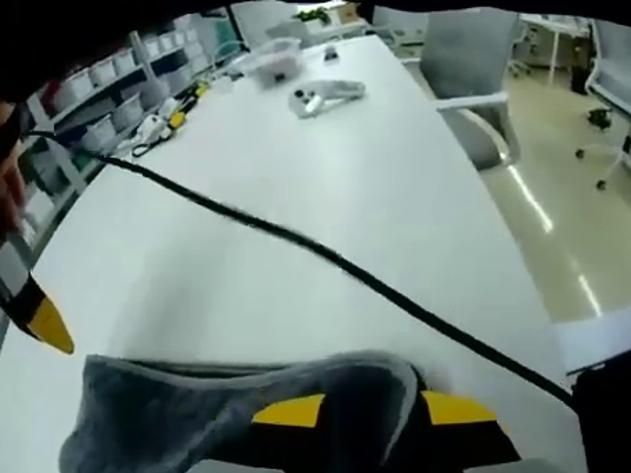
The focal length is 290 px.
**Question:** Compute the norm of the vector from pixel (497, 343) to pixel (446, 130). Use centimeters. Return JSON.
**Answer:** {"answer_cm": 26.9}

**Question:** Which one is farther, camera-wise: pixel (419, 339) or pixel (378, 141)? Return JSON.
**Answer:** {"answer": "pixel (378, 141)"}

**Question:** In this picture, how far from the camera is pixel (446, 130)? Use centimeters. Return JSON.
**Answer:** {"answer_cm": 31.5}

